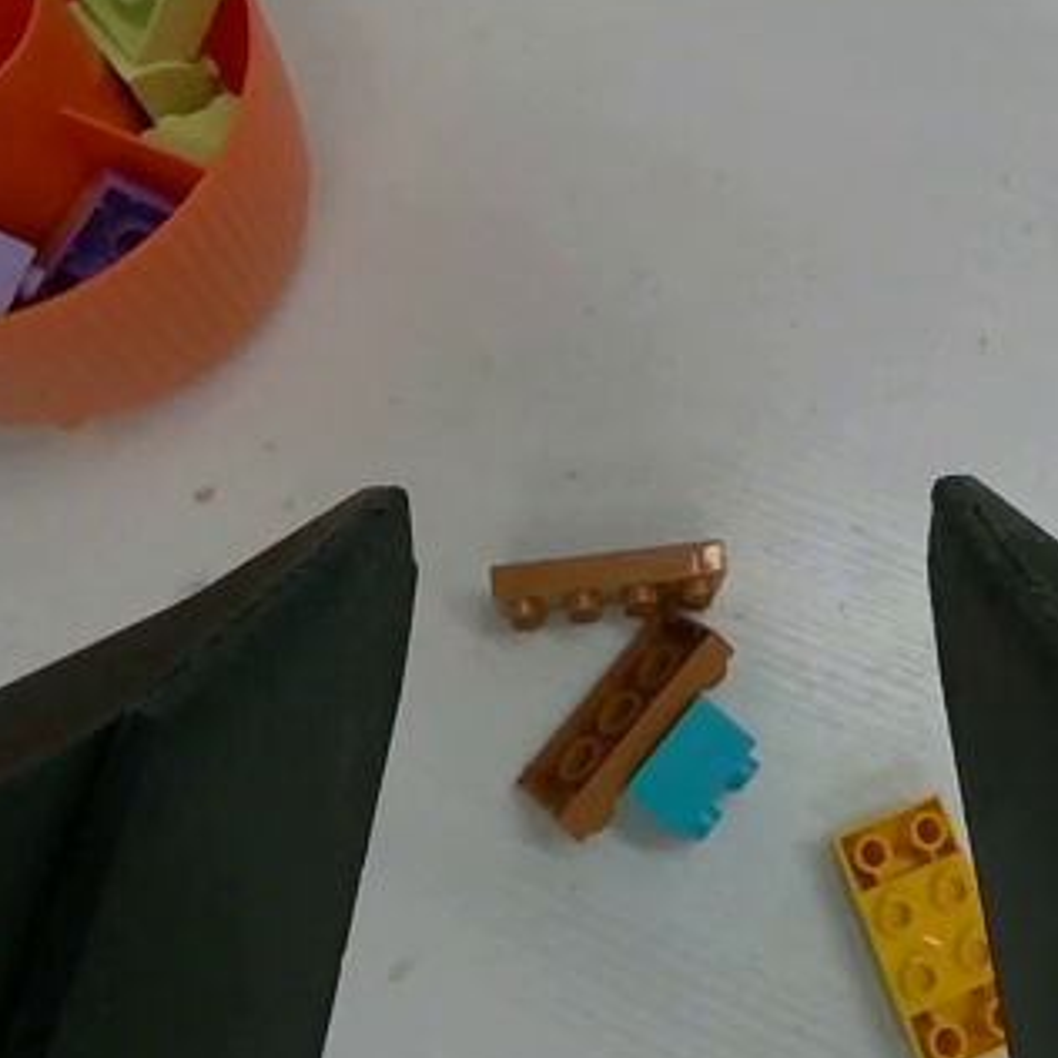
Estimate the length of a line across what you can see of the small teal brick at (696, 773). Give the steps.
Actual size ≈ 3.2 cm
Edge pixels: (657, 822), (738, 723)
Apparent size = √((738 − 657)² + (822 − 723)²) = 128 px
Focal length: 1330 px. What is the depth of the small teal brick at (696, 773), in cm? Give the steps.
Distance from the camera = focal length × actual size ÷ apparent size = 1330 × 3.2 ÷ 128 = 33.2 cm
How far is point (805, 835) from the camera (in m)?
0.361
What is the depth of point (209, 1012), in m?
0.090
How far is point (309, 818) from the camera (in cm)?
11.0
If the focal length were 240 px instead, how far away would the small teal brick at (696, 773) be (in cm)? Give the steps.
Distance from the camera = focal length × actual size ÷ apparent size = 240 × 3.2 ÷ 128 = 6.0 cm
